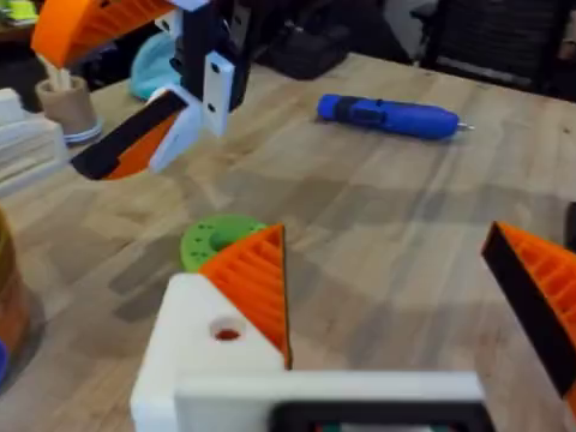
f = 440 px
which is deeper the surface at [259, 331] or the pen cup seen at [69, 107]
The pen cup seen at [69, 107]
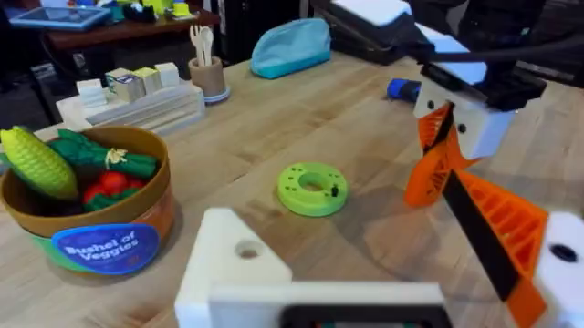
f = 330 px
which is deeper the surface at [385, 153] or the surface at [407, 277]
The surface at [385, 153]
